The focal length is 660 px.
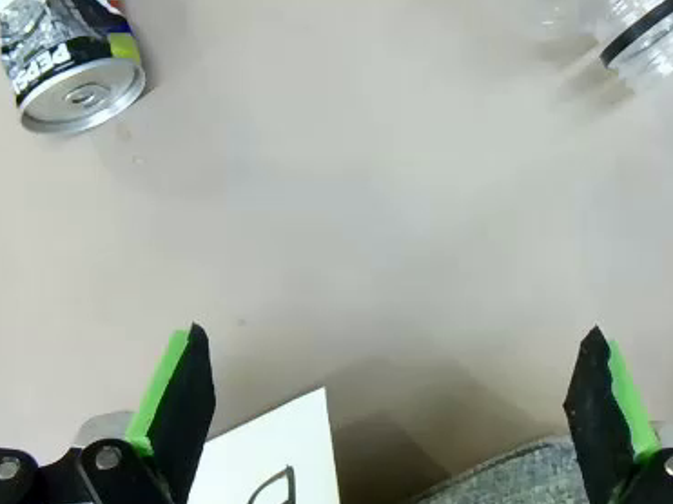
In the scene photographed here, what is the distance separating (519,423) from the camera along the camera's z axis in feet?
0.76

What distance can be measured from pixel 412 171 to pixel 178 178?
0.283 feet

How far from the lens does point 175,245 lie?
23.7 centimetres

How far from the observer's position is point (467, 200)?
23.6 cm

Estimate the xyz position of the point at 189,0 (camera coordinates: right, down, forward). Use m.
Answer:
(-0.058, -0.097, 0.239)

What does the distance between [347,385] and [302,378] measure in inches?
0.66

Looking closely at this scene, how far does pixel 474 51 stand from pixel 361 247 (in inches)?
3.39

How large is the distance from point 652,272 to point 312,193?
0.426 feet

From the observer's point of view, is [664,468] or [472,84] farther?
[472,84]

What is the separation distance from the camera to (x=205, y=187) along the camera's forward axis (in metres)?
0.24

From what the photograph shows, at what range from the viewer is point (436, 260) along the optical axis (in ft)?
0.78

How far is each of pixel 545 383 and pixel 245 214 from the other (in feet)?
0.41

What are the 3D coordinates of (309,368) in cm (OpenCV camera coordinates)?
(-1.0, 4.3, 23.7)

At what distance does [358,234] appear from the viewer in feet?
0.78

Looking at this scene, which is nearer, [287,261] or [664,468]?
[664,468]

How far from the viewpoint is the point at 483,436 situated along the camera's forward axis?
0.760 ft

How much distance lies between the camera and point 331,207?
0.24 metres

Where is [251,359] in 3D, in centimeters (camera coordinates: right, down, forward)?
(-3.1, 4.0, 23.7)

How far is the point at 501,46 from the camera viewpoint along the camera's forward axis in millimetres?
238

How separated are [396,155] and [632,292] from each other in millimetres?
102
